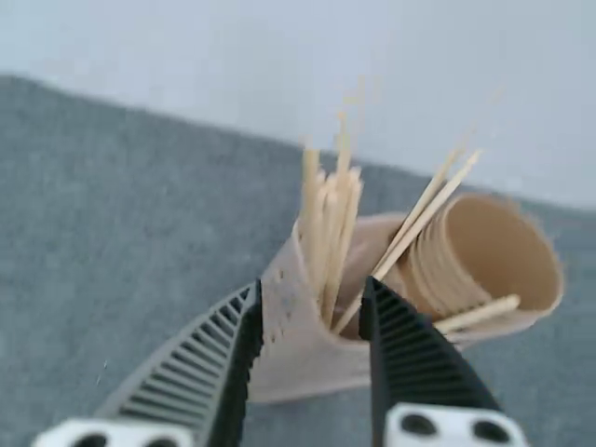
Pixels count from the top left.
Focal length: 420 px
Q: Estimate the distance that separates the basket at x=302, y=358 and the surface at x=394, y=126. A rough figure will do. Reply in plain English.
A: The Euclidean distance from the basket at x=302, y=358 to the surface at x=394, y=126 measures 13 inches.
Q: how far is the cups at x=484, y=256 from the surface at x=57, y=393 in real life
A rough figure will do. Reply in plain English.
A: The distance from the surface at x=57, y=393 to the cups at x=484, y=256 is 11 inches.
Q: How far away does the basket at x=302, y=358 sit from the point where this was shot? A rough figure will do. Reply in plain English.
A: The range from the camera to the basket at x=302, y=358 is 9 inches.
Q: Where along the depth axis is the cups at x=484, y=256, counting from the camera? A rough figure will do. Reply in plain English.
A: The camera sees the cups at x=484, y=256 at a depth of 11 inches.
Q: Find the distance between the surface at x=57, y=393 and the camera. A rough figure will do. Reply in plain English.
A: From the look of it, the surface at x=57, y=393 is 11 inches from the camera.
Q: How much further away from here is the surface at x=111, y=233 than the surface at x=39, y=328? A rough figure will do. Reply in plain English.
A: The depth of the surface at x=111, y=233 exceeds that of the surface at x=39, y=328 by 2 inches.
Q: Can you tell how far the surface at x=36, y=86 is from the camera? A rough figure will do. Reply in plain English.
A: The image puts the surface at x=36, y=86 at a depth of 16 inches.
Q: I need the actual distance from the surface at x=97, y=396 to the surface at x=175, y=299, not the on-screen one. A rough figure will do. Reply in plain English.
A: The surface at x=175, y=299 lies at a distance from the surface at x=97, y=396 of about 3 inches.
